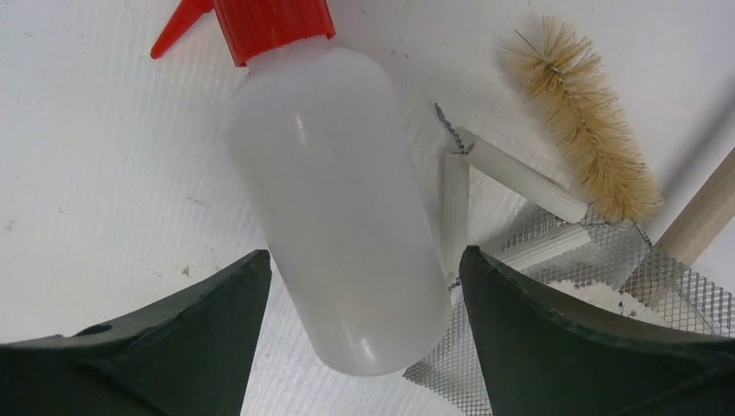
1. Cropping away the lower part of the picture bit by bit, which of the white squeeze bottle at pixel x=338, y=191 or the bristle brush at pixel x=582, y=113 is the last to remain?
the bristle brush
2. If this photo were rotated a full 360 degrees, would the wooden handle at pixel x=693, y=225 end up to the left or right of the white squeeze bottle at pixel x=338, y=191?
right
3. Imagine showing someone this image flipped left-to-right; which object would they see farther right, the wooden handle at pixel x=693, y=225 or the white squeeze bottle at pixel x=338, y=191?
the white squeeze bottle
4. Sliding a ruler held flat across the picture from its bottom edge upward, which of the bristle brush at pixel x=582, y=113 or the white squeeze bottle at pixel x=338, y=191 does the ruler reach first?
the white squeeze bottle
